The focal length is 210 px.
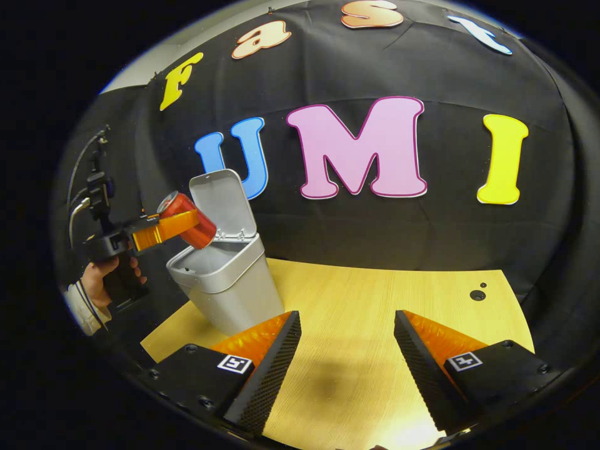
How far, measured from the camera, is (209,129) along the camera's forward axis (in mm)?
649

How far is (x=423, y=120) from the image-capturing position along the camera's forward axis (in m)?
0.394

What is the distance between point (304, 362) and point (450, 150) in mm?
757

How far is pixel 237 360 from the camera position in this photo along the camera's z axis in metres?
0.071

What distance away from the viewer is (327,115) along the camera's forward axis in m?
0.500

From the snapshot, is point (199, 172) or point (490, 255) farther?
point (199, 172)

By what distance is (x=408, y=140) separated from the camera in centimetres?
44.0

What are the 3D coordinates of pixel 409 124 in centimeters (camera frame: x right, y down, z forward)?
(27.7, -31.6, 41.5)

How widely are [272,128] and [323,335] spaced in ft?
2.427

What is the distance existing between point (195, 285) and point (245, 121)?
1.993 ft

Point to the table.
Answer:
[373, 312]

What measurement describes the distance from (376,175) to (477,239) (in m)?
0.436

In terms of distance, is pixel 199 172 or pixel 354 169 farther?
pixel 199 172

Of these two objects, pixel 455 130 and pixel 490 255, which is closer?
pixel 455 130

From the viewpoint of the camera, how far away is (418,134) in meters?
0.421

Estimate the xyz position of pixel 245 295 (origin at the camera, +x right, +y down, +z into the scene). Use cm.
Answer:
(-14.0, 19.1, 44.7)

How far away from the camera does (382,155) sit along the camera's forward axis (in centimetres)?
49.4

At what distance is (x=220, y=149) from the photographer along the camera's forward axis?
2.253 ft

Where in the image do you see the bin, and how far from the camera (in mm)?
(225, 284), 399 mm
